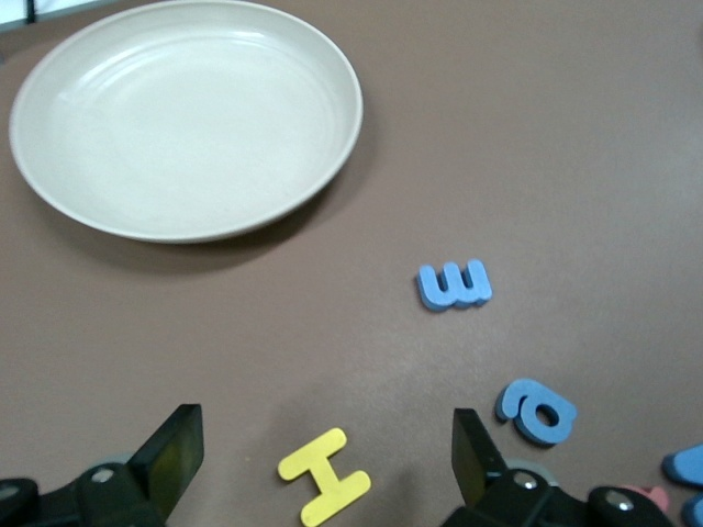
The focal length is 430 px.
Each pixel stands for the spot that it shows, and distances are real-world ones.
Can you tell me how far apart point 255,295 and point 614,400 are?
18.9cm

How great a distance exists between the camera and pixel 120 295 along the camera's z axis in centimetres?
22.0

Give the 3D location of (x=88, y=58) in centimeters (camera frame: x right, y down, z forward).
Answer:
(-17.2, -13.6, 27.3)

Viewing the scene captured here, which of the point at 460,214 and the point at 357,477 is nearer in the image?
the point at 357,477

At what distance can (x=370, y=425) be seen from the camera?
19.8 centimetres

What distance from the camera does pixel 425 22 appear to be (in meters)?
0.346

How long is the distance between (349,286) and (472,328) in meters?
0.069

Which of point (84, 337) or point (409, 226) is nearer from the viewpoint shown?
point (84, 337)

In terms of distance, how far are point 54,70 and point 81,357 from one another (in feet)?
0.590

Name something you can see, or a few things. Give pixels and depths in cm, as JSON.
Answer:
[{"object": "cream-beige plate", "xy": [187, 115], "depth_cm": 27.9}]

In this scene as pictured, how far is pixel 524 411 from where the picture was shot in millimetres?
197

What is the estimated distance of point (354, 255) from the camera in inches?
9.44

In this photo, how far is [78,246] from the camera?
0.231 m

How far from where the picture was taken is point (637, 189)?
10.85 inches

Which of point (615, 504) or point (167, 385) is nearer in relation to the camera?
point (615, 504)

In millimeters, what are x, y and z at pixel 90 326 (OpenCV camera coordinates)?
(-132, 29, 211)

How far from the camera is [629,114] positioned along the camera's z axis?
0.309 m

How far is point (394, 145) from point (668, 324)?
190mm
